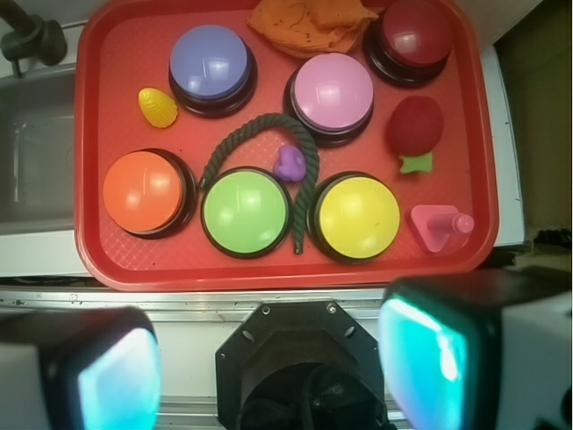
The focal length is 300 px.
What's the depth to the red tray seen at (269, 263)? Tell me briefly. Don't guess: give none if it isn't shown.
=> 301 mm.
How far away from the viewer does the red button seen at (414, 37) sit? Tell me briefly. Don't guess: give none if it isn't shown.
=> 262 mm from the camera.
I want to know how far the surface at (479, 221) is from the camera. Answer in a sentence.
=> Its depth is about 293 mm.
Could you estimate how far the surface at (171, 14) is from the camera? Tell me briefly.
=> Approximately 310 mm.
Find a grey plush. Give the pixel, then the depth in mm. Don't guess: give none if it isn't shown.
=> none
